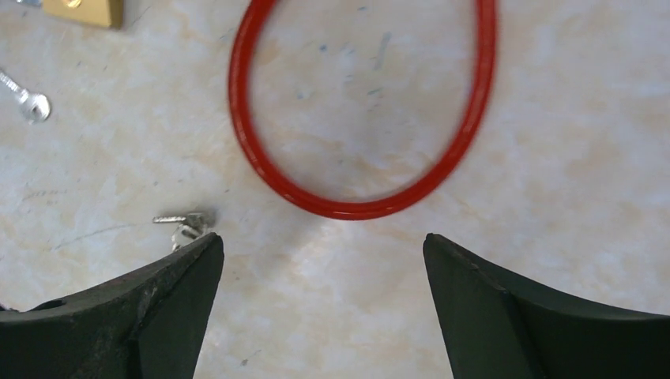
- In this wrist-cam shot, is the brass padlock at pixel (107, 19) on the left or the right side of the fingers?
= left
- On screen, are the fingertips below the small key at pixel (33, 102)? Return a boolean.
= true
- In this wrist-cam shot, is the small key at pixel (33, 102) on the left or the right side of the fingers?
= left
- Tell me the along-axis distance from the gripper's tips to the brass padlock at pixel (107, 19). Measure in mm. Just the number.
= 131
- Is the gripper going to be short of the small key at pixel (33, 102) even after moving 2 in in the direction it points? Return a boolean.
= true
